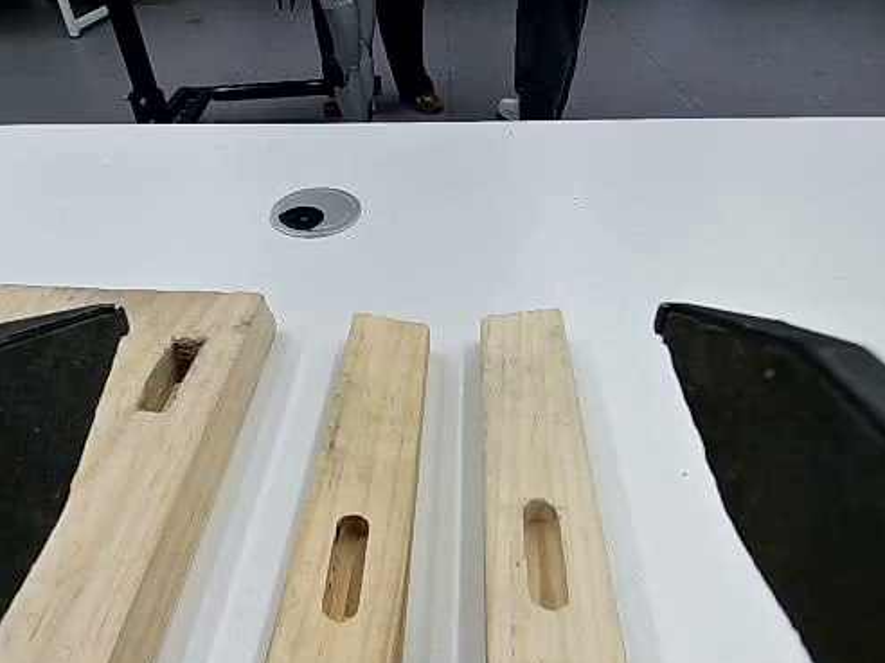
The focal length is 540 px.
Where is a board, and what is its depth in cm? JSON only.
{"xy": [551, 608], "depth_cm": 15.3}
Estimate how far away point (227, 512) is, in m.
0.20
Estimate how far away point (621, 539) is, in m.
0.19
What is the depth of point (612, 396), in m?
0.23
